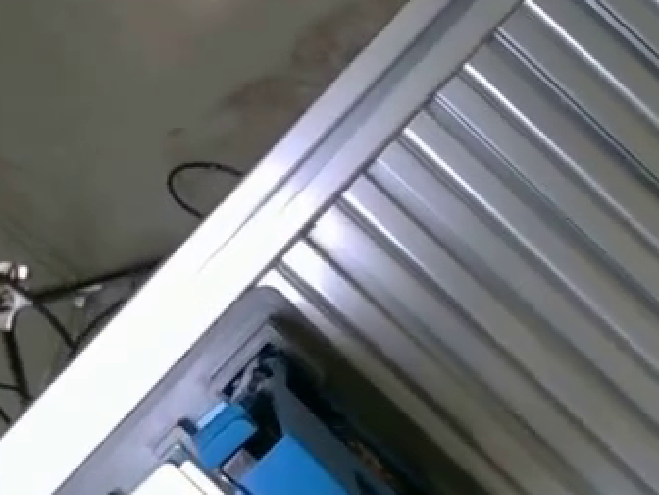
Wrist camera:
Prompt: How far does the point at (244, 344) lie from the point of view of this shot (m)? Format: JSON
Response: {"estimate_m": 0.332}

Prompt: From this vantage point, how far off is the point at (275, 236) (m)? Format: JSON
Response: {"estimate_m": 0.352}

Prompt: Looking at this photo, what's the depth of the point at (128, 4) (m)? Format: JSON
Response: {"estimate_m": 1.187}

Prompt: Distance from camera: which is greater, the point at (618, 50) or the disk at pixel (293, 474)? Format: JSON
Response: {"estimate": "point at (618, 50)"}

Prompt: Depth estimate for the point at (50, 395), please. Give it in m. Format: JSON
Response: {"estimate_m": 0.346}

